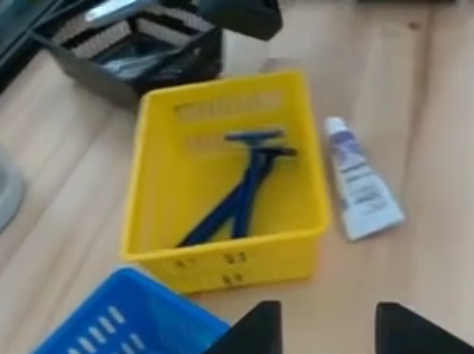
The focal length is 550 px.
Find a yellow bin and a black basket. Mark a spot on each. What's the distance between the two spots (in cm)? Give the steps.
Yellow bin: at (188, 162), depth ≈ 40.8 cm
Black basket: at (135, 54), depth ≈ 52.8 cm
Difference across the image ≈ 14.0 cm
Depth difference = 52.8 - 40.8 = 12.0 cm
Straight-line distance = √(difference across the image² + depth difference²) = √(14.0² + 12.0²) = 18.4 cm
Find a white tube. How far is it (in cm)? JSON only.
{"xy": [371, 213], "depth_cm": 34.8}
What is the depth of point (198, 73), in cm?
45.8
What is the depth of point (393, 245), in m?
0.342
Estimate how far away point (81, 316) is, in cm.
27.0
